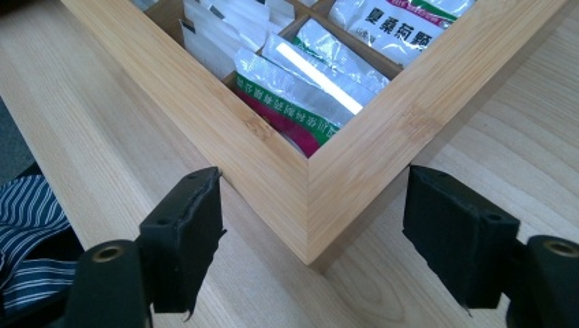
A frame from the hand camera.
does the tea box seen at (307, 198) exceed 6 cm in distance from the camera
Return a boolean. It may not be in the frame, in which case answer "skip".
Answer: true
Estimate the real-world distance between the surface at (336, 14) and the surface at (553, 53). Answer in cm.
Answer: 16
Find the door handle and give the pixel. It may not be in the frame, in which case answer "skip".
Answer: skip
